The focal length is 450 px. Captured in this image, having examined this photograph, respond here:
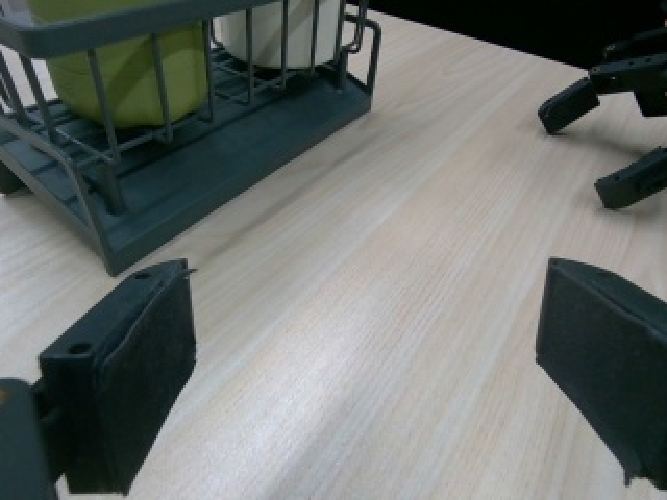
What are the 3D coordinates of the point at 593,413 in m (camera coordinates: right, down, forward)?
(0.047, 0.030, 0.082)

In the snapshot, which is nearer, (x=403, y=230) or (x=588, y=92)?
(x=403, y=230)

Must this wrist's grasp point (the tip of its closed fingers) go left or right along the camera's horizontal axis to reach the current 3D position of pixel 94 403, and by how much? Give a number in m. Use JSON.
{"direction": "left", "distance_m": 0.043}

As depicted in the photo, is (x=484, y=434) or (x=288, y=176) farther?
(x=288, y=176)

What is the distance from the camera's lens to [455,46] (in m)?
0.48

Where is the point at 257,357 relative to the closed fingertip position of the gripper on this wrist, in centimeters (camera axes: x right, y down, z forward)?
(-3.9, 3.5, 6.4)

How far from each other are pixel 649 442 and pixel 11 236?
0.821 ft

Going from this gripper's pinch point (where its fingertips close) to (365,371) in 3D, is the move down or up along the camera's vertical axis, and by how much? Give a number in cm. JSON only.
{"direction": "down", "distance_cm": 4.0}

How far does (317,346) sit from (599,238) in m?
0.18

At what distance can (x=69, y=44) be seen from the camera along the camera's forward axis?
0.14 metres

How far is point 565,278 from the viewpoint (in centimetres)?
8.8

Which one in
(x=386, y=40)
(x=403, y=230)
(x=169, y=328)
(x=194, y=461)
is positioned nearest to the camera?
(x=169, y=328)

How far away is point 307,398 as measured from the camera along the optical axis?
167 millimetres

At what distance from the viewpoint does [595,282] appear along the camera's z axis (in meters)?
0.08

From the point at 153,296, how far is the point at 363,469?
10.3 centimetres

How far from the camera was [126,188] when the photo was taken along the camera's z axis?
21.4 cm

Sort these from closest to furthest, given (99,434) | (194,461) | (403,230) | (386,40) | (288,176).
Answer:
(99,434) → (194,461) → (403,230) → (288,176) → (386,40)

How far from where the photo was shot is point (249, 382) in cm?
16.9

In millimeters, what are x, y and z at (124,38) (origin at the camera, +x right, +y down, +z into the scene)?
(-74, -74, 158)

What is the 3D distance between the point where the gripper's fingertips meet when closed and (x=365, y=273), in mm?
104

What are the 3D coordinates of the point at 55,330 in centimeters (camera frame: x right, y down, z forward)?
(-11.0, 3.2, 17.8)

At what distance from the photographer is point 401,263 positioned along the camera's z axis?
8.86 inches

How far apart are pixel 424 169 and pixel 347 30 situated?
229 mm

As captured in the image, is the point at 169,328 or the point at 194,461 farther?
the point at 194,461

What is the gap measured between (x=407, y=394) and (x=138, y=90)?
0.540ft

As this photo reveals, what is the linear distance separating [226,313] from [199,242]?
47 millimetres

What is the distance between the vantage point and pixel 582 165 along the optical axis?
1.046 ft
